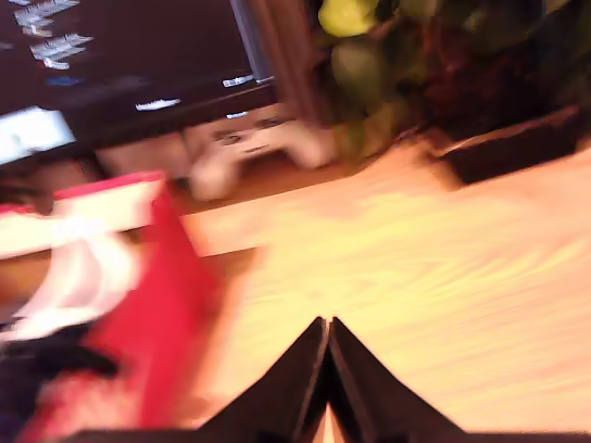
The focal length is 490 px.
From the viewpoint, the white controller at (260, 143) is farther than point (120, 8) by approximately 155 millimeters.
The red box wall at (151, 291) is at a depth of 333 millimeters.
Of point (585, 226) and point (112, 345), nearest the camera position is point (112, 345).
Looking at point (108, 54) and point (424, 382), what sits nearer the lens is point (424, 382).
Between the white controller at (260, 143) and the red box wall at (151, 291), the distance is 285 millimeters.
Seen from the camera, point (265, 344) lies at a depth of 347 millimeters.
